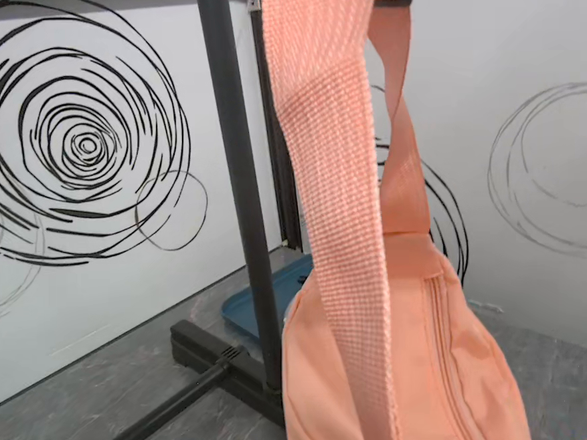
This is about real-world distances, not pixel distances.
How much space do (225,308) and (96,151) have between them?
0.263m

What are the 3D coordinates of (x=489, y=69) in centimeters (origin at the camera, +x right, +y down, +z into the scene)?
(23.9, -16.8, 53.5)

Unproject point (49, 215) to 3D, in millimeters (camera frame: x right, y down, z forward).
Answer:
(-308, -1, 613)

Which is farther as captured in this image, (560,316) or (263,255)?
(560,316)

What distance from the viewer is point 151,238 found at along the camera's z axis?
71.2 cm

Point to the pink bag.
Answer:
(396, 415)

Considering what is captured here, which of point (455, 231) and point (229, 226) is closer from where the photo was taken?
point (455, 231)

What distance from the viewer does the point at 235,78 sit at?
0.363 metres

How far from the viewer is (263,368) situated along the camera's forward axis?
1.586 ft

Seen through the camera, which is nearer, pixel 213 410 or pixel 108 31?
pixel 213 410

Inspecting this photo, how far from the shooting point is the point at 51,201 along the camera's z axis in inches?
24.12

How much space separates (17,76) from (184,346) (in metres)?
0.350

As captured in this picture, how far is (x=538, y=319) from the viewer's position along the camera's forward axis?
583 mm

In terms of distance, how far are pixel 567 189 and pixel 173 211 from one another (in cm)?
56.0

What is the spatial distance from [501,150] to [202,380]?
17.53 inches

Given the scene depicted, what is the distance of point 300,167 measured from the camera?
11.9 centimetres

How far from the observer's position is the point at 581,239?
0.512 meters

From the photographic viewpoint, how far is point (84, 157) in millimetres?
631
